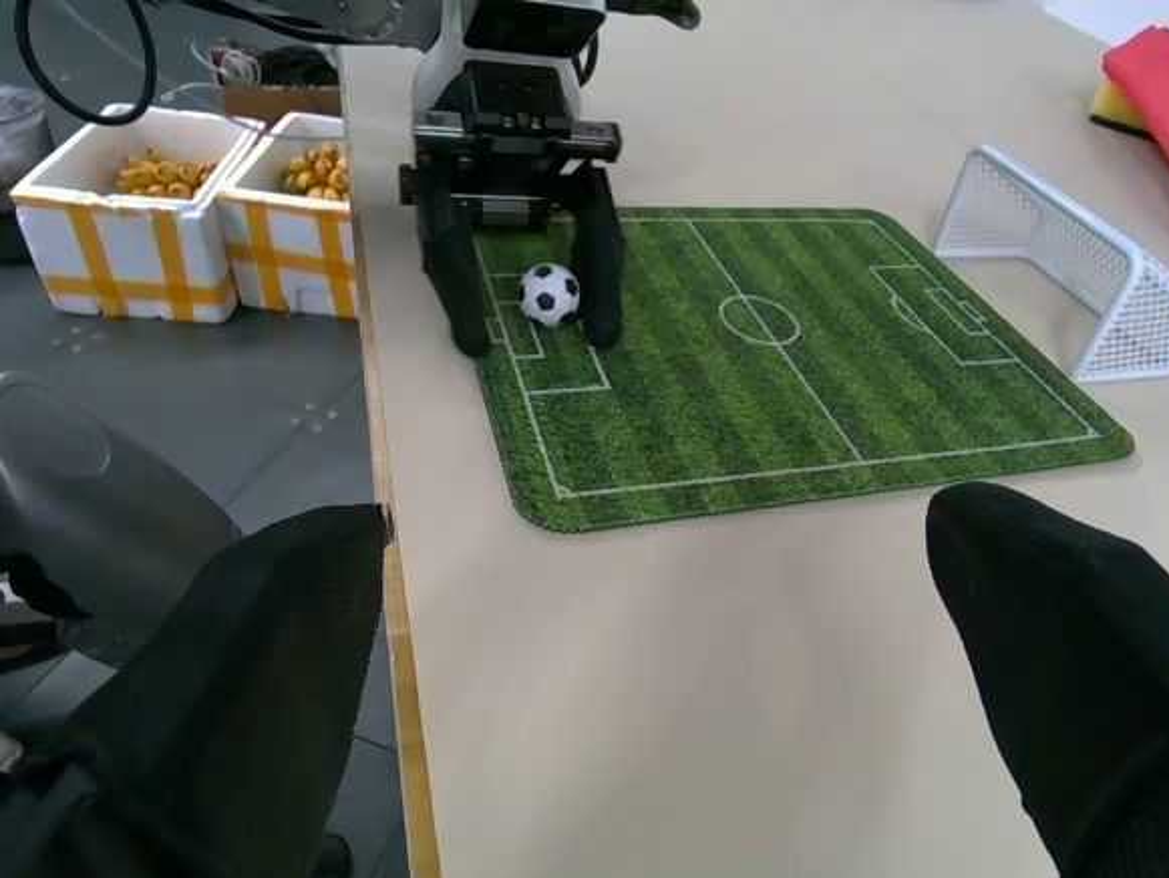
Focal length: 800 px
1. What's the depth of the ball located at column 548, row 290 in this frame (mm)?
285 millimeters or so.
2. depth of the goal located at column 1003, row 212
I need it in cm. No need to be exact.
Estimated at 39 centimeters.
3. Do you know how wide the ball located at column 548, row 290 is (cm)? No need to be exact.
Around 2 centimeters, I'd say.
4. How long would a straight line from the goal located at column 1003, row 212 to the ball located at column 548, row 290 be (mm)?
Just about 247 millimeters.
